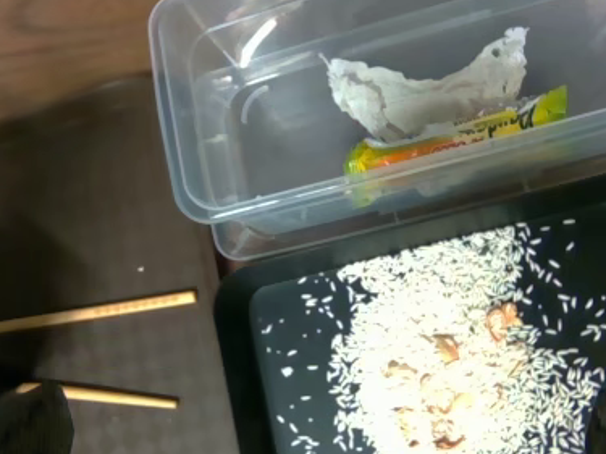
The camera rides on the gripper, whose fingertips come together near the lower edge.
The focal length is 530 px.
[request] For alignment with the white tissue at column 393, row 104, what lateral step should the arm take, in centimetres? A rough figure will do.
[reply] 4 right
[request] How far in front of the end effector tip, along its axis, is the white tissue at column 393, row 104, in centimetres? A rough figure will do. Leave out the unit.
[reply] 26
